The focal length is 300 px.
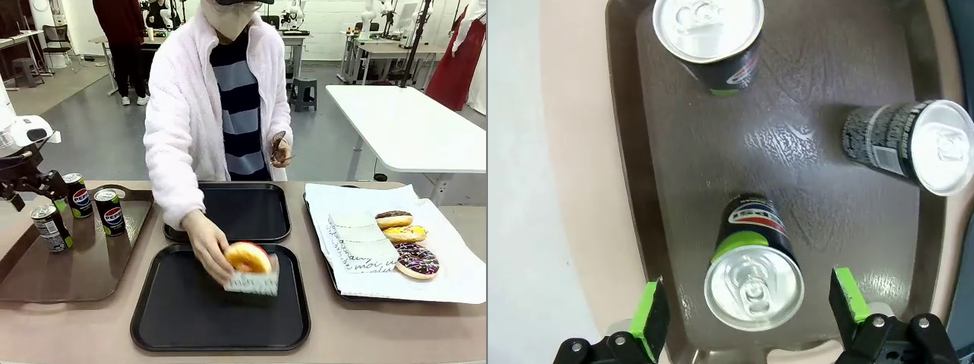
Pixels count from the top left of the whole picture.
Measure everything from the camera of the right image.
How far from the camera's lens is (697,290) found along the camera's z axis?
28.0cm

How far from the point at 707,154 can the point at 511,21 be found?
26.9cm

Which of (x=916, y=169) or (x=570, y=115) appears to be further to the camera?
(x=570, y=115)

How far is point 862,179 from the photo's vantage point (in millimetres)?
256

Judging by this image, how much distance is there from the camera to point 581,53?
0.785 feet

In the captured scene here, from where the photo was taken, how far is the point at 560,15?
9.08 inches

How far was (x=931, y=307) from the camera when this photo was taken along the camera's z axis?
0.259m

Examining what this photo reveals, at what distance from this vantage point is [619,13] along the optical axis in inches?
8.57

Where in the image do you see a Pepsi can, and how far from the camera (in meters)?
(753, 279), 0.149 meters

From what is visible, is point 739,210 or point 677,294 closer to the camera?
point 739,210

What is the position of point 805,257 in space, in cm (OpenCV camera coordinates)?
(7.1, 7.1, 27.2)

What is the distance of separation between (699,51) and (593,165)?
178mm

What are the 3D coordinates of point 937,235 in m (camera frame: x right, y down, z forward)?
(0.208, 0.051, 0.249)

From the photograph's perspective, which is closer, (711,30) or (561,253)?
(711,30)

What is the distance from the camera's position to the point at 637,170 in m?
0.244

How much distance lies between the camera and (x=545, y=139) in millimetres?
255

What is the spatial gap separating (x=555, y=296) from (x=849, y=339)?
326mm

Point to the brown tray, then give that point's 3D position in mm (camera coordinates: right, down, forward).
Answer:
(790, 146), at (51, -30, 252)

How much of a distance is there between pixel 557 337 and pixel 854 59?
1.512 ft
